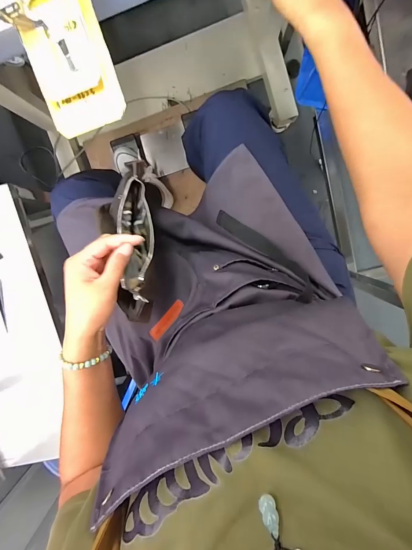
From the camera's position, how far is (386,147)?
0.282 metres

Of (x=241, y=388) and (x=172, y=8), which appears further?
(x=172, y=8)

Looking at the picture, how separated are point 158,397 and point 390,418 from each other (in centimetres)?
17.6

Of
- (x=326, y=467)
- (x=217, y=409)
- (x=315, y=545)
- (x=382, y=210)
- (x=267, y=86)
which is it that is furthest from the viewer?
(x=267, y=86)

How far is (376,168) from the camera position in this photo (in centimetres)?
29.2

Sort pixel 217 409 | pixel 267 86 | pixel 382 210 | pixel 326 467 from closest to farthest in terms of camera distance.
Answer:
1. pixel 326 467
2. pixel 217 409
3. pixel 382 210
4. pixel 267 86

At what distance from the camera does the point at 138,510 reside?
20.3 centimetres

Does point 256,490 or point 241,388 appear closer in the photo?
point 256,490

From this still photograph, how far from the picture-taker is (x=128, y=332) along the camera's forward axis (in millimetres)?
457

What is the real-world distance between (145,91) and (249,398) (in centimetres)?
104.4

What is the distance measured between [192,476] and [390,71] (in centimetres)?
62.2

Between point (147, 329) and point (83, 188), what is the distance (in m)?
0.274

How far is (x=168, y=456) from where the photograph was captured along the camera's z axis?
7.82 inches

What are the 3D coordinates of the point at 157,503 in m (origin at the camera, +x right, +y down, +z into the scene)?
(-0.034, 0.161, 0.198)

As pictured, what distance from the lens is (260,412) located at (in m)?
0.194

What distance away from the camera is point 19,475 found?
1.058m

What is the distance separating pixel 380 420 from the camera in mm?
177

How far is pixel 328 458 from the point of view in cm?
17.4

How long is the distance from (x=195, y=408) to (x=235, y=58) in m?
1.105

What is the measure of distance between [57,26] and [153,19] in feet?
3.164

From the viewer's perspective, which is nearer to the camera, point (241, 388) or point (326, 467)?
point (326, 467)

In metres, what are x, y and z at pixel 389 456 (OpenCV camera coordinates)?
(0.105, 0.104, 0.161)

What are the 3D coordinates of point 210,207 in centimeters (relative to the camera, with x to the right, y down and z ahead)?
(0.9, -12.2, 51.3)
